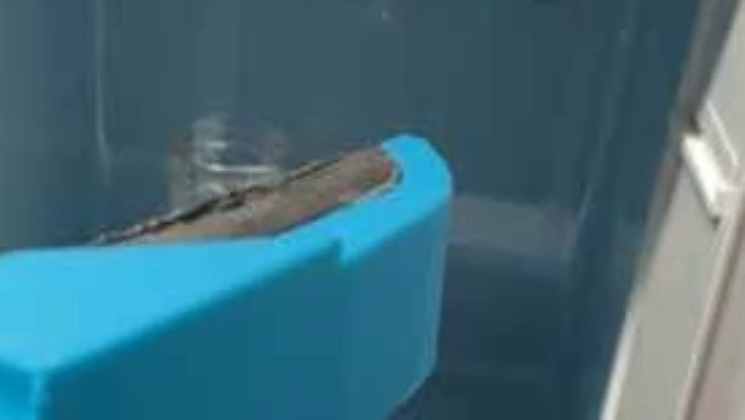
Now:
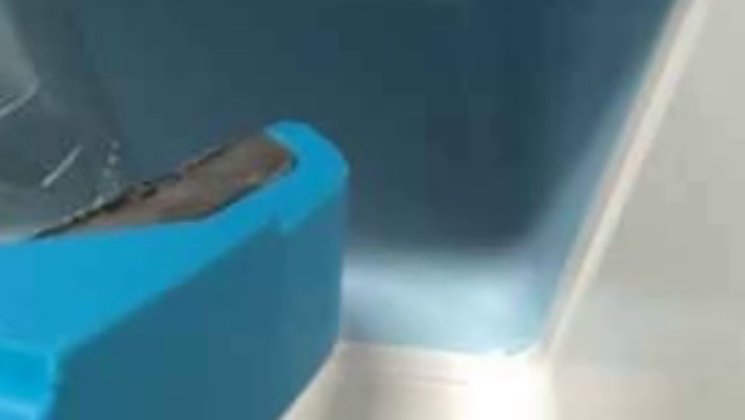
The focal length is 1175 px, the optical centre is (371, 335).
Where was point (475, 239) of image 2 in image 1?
out of view
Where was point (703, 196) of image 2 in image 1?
out of view
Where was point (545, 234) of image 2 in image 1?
out of view
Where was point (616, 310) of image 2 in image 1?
out of view
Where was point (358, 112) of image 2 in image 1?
out of view
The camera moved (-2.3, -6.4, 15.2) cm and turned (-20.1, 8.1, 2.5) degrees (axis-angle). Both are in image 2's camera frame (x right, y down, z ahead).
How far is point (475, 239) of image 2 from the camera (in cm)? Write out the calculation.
Same point in image 1: out of view, so can't triangulate
Depth ≈ 25.1 cm
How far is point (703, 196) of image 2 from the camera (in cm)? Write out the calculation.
Same point in image 1: out of view, so can't triangulate
Depth ≈ 16.3 cm
